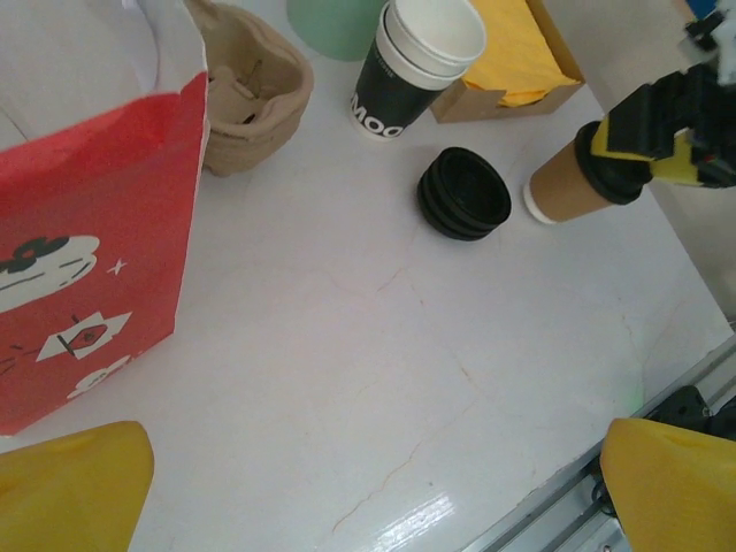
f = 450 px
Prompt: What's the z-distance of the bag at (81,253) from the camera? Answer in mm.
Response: About 138mm.

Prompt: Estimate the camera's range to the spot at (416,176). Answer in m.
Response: About 0.470m.

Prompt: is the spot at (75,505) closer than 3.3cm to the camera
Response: No.

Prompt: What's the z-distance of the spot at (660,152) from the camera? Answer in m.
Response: About 0.362m.

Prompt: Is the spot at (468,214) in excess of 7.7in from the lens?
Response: Yes.

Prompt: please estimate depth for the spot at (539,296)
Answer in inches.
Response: About 18.9in.

